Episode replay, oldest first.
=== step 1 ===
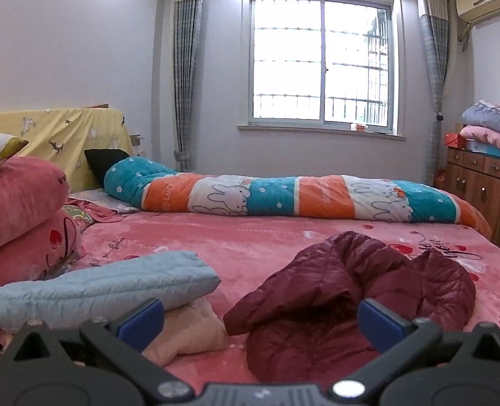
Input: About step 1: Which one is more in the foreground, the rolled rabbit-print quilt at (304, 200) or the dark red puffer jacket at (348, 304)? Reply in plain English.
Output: It's the dark red puffer jacket.
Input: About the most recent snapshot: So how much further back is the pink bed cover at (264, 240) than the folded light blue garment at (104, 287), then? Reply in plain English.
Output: I'd say 1.8 ft.
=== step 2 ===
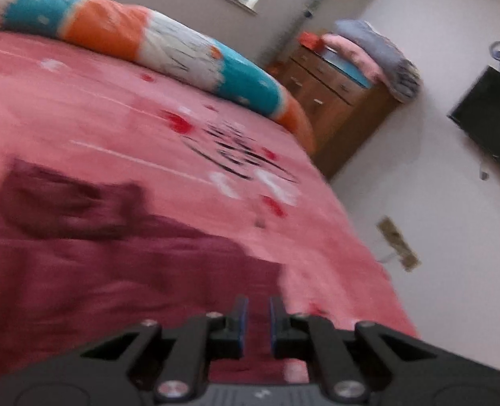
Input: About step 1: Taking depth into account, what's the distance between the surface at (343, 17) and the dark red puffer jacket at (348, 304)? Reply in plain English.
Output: Somewhere around 9.5 ft.
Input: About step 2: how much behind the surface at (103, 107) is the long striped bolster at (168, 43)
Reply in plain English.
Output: Around 0.9 ft deeper.
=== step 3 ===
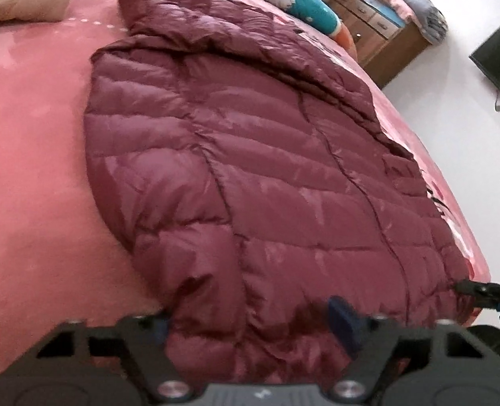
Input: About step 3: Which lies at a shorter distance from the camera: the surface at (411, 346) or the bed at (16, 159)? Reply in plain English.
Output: The surface at (411, 346) is nearer the lens.
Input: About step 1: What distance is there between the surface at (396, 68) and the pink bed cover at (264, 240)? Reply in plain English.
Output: 7.5 ft or so.
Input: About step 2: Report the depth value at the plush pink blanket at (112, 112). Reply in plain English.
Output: 1.5 ft.
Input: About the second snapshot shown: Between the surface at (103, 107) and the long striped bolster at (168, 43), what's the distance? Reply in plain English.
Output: Just about 1.3 ft.
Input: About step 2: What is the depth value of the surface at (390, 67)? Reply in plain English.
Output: About 4.1 ft.
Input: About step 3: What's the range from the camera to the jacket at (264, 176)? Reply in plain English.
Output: Looks like 0.7 ft.
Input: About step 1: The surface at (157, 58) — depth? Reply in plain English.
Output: It's about 8.1 ft away.
